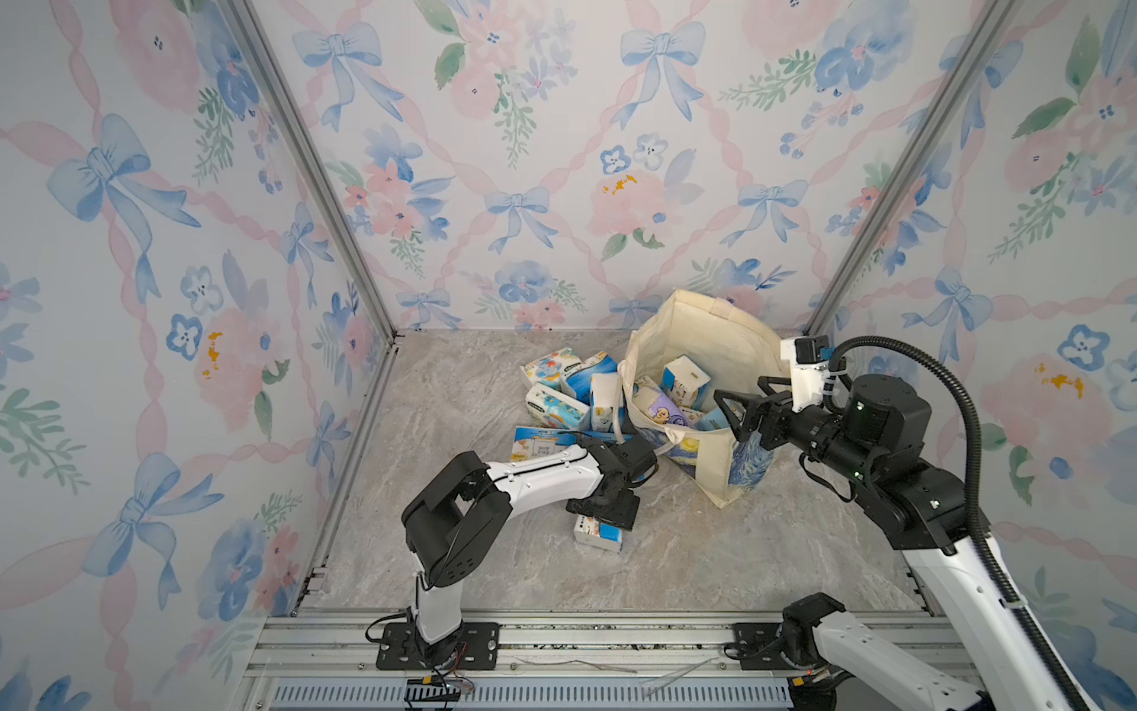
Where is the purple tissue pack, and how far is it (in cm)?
(667, 411), 81.9 cm
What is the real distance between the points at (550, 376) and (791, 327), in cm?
72.6
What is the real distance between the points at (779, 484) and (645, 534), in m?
0.318
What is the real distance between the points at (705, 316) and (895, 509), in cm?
54.1
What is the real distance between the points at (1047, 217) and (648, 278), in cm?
71.0
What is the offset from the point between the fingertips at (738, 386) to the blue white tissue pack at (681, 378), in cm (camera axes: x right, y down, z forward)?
-0.5, -1.0, 33.1
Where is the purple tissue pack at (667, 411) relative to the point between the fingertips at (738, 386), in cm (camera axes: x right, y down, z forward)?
-6.9, 5.0, 17.3
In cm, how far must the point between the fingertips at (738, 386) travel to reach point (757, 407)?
10.7
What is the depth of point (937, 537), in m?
0.415
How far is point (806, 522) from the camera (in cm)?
89.9
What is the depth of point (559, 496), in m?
0.586
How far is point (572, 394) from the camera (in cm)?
100.3
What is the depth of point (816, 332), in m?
1.241
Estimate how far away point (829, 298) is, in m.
1.155
